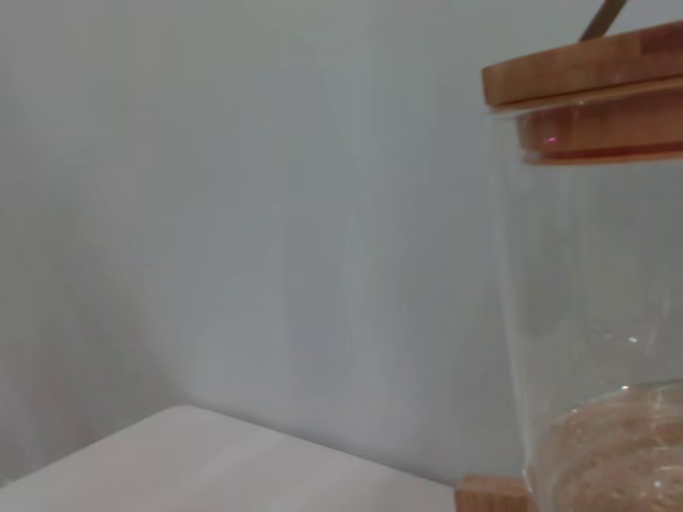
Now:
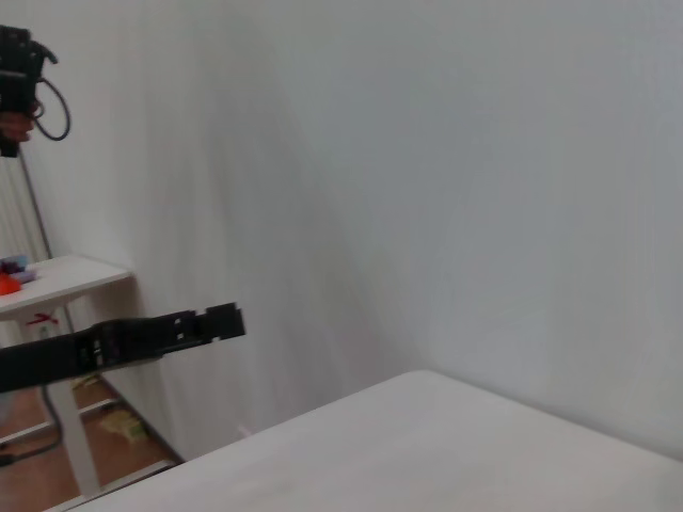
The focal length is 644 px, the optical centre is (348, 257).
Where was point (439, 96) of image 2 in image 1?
[170, 138]
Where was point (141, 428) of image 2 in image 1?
out of view
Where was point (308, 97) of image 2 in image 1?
[45, 134]
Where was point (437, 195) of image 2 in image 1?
[178, 235]
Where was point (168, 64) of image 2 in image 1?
out of view
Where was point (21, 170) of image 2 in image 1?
out of view
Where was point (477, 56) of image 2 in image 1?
[200, 101]
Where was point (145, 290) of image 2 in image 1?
out of view
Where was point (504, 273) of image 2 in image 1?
[244, 310]
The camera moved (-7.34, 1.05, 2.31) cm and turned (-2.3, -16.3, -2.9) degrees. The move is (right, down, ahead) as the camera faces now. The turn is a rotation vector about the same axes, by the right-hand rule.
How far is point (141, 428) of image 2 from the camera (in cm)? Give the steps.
In image 1: out of view, so can't triangulate
Depth by eye ≈ 218.6 cm
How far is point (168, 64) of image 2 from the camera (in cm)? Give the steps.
In image 1: out of view, so can't triangulate
Depth by eye ≈ 121.8 cm
